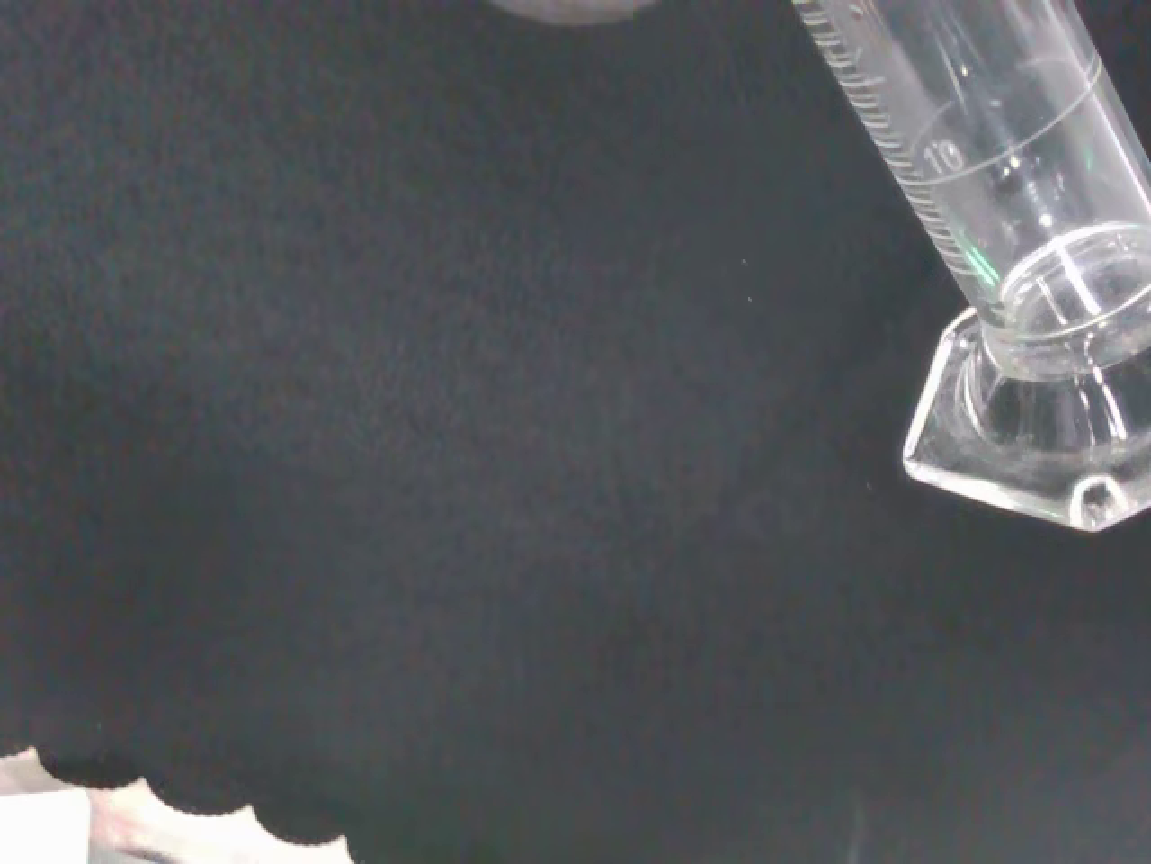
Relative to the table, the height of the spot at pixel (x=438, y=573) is 0 millimetres.
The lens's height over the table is 300 millimetres.
